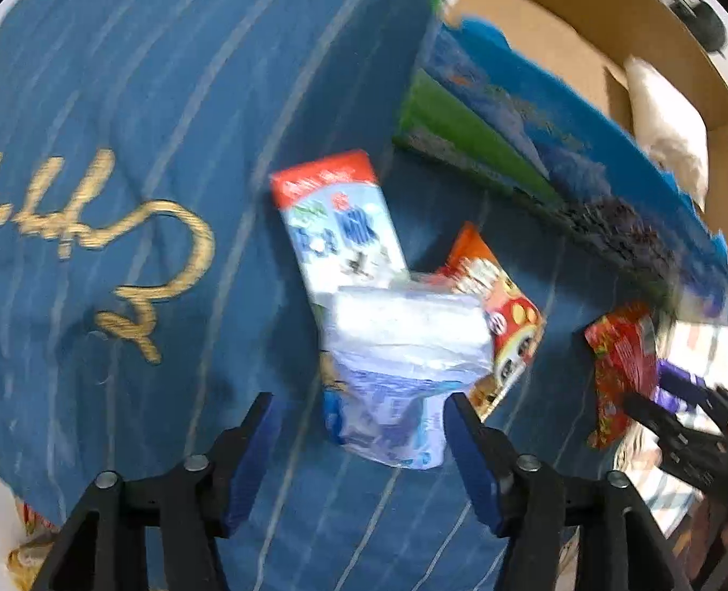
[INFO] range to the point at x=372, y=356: 15.1 cm
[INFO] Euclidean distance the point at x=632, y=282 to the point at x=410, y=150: 23.3 cm
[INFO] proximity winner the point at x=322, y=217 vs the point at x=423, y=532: The point at x=322, y=217
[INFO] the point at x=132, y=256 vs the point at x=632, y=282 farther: The point at x=632, y=282
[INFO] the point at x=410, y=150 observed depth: 21.1 cm
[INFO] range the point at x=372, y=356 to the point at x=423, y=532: 18.9 cm
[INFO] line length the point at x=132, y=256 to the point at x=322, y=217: 14.0 cm
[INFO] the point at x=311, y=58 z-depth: 20.2 cm
